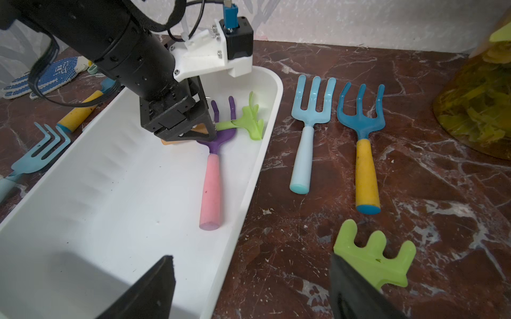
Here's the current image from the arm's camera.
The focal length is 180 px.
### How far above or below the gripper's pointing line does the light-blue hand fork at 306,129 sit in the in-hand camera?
Moving 0.004m up aligns it.

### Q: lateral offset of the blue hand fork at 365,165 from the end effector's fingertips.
0.153m to the right, roughly.

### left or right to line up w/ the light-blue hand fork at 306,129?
Hmm, right.

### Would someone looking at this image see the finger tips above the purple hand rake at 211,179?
No.

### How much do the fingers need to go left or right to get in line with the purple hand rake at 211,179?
0.054m to the left.

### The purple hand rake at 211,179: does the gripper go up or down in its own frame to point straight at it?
It's down.

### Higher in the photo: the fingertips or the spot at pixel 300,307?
In the photo, the fingertips appear higher than the spot at pixel 300,307.

